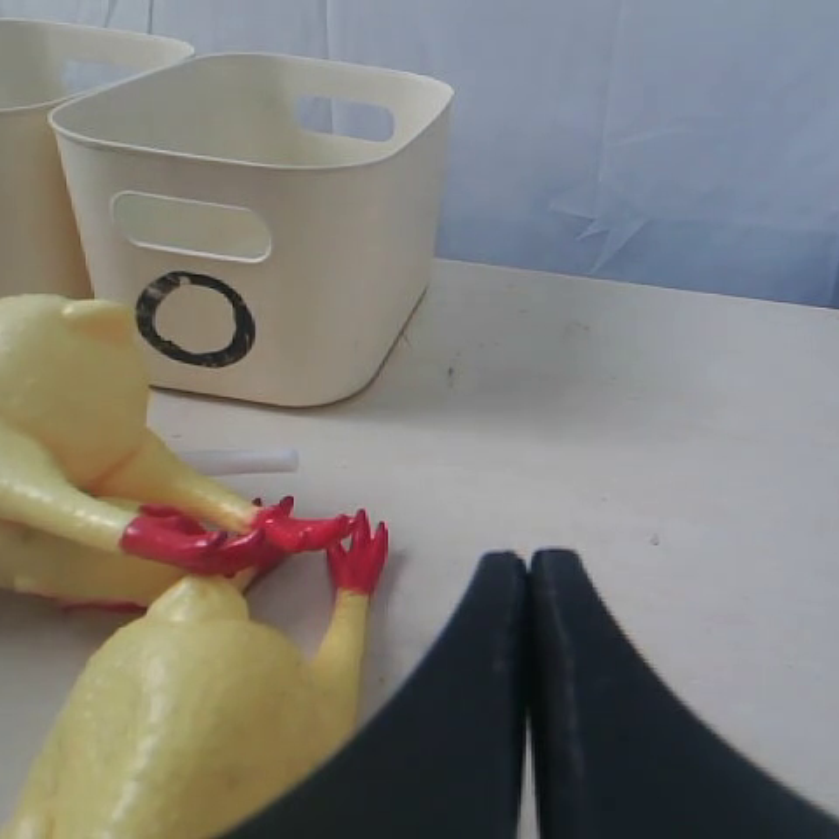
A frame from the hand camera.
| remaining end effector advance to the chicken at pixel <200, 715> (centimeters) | 8.4 |
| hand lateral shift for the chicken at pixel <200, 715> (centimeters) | left by 8.6 |
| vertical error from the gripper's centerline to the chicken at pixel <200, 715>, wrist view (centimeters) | down by 9.1 |
